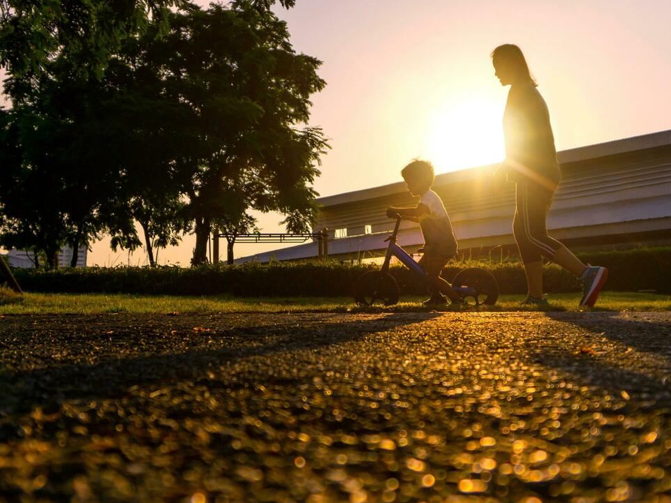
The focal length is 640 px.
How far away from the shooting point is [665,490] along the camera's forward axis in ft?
3.00

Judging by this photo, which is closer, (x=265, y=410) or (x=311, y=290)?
(x=265, y=410)

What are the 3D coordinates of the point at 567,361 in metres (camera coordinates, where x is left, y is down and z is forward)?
(-0.84, 0.40, 2.33)

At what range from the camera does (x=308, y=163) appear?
24.9 meters

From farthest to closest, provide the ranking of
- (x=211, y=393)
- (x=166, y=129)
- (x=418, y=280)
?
(x=166, y=129) → (x=418, y=280) → (x=211, y=393)

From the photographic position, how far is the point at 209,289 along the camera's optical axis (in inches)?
503

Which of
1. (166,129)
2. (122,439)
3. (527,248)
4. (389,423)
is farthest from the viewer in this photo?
(166,129)

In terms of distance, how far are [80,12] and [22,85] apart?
273 centimetres

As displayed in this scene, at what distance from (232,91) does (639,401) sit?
22903mm

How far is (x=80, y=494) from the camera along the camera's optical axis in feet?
2.74

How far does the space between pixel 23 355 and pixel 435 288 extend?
18.3 feet

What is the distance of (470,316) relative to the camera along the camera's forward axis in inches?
210

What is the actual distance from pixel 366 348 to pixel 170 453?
176 centimetres

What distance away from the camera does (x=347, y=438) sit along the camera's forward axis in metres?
1.21

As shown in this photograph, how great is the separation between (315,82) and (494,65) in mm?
21103

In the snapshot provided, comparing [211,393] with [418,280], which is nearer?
[211,393]

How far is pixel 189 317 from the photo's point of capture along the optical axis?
5.55 meters

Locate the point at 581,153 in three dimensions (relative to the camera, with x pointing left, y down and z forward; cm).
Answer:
(-960, -381, 2510)

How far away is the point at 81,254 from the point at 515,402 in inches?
2144

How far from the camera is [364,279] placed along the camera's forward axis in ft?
26.6

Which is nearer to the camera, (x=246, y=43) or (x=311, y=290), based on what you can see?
(x=311, y=290)

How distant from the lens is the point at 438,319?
4.91m

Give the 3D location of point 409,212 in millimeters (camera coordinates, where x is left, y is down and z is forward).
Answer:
(-817, -432, 7090)
